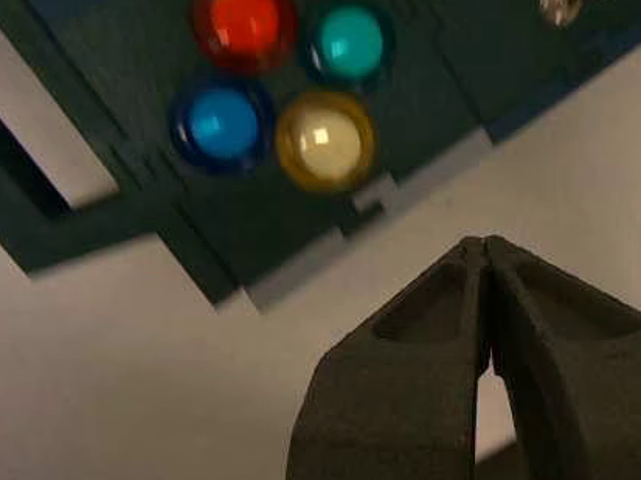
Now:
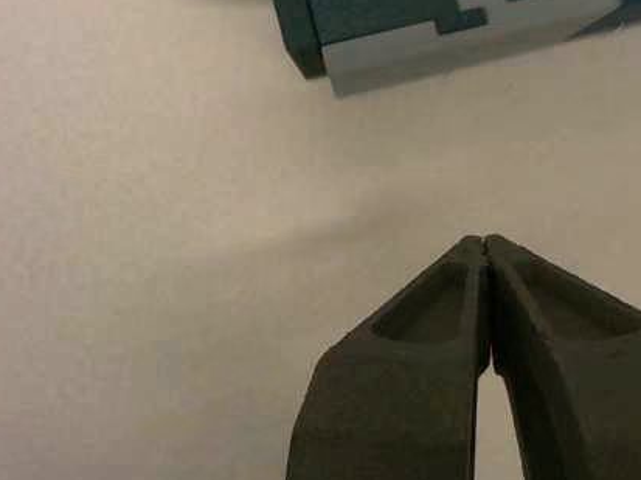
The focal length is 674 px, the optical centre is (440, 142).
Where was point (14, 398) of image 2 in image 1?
out of view
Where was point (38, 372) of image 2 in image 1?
out of view
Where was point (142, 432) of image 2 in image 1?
out of view
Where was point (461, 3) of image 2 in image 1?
moved
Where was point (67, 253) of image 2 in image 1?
out of view
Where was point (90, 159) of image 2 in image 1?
out of view
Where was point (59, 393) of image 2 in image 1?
out of view
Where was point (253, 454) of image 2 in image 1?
out of view
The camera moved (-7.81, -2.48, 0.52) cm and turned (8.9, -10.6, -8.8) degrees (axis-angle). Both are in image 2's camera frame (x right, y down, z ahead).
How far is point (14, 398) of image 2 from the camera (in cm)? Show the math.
Match in image 1: out of view, so can't triangulate
Depth by eye ≈ 28.2 cm
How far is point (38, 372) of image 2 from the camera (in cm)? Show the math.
Match in image 1: out of view, so can't triangulate
Depth by eye ≈ 28.4 cm
